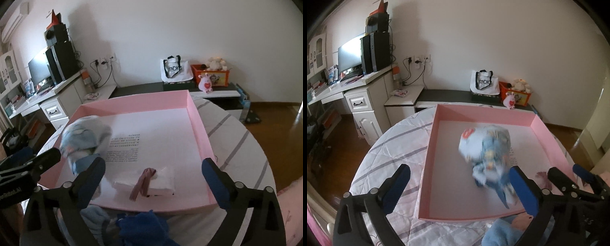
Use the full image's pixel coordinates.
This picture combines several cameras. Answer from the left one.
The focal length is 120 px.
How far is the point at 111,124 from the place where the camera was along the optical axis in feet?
0.942

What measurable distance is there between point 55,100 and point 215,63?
1.454m

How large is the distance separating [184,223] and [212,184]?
86mm

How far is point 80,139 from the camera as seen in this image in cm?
15.7

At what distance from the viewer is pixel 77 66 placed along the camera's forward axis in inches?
42.85

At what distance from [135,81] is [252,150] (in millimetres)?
1306

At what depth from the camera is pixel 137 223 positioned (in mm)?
78

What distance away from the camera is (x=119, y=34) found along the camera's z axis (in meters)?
0.982

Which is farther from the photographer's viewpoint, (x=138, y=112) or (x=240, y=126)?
(x=138, y=112)

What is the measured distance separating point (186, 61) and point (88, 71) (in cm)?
108.4

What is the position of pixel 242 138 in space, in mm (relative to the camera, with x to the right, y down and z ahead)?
(177, 31, 194)

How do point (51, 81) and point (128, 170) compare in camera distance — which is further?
point (51, 81)

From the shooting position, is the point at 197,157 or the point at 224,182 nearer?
the point at 224,182

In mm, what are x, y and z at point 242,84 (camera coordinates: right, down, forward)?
(1152, -491, 1213)

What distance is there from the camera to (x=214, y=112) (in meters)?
0.265

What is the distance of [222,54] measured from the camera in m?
1.036

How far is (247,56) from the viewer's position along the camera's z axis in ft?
3.180
